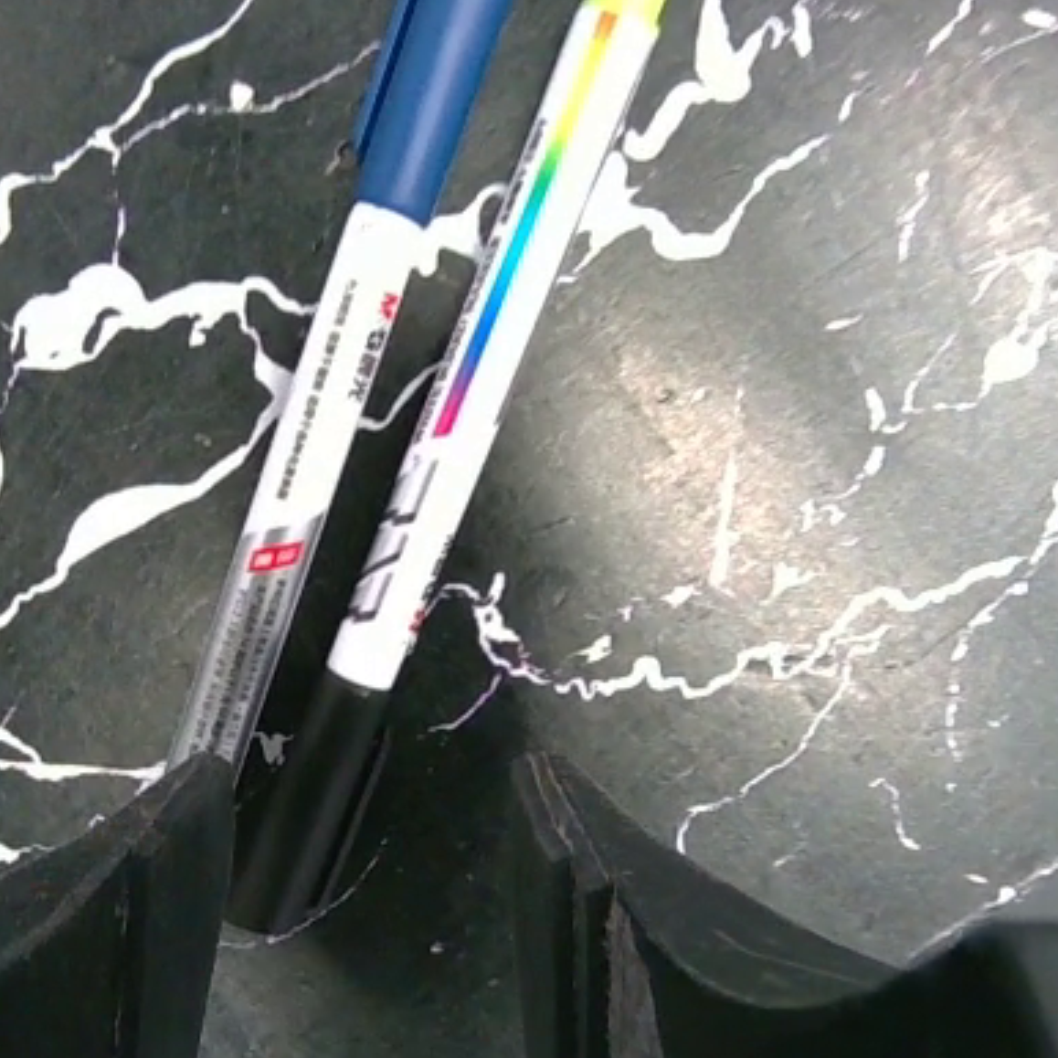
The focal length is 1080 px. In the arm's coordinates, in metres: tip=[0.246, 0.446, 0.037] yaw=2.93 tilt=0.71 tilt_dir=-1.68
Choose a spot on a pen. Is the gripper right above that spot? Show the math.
Pen: at (294, 848)
Going straight down, the gripper lands at: (376, 753)
Gap right in the image ≈ -0.014 m
Gap up in the image ≈ -0.017 m
Image right, in the arm's axes = (cos(yaw), sin(yaw)) = (cos(2.93), sin(2.93)) = (-0.978, 0.210)
Image up, in the arm's axes = (-sin(yaw), cos(yaw)) = (-0.210, -0.978)
Move = gap right × image right + gap up × image up = -0.014 × (-0.978, 0.210) + (-0.017) × (-0.210, -0.978) = (0.017, 0.014) m
Goal = tip + move = (0.246, 0.446) + (0.017, 0.014) = (0.263, 0.460) m
Length of the move = √(0.017² + 0.014²) = 0.022 m
Lined up (within 0.02 m)? 0.022 ≥ 0.02, so no
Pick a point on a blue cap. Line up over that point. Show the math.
Blue cap: at (445, 26)
Going straight down, the gripper lands at: (376, 753)
Gap right in the image ≈ 0.010 m
Gap up in the image ≈ 0.096 m
Image right, in the arm's axes = (cos(yaw), sin(yaw)) = (cos(2.93), sin(2.93)) = (-0.978, 0.210)
Image up, in the arm's axes = (-sin(yaw), cos(yaw)) = (-0.210, -0.978)
Move = gap right × image right + gap up × image up = 0.010 × (-0.978, 0.210) + 0.096 × (-0.210, -0.978) = (-0.030, -0.092) m
Goal = tip + move = (0.246, 0.446) + (-0.030, -0.092) = (0.216, 0.354) m
Length of the move = √((-0.030)² + (-0.092)²) = 0.097 m
Lined up already (within 0.02 m)? 0.097 ≥ 0.02, so no
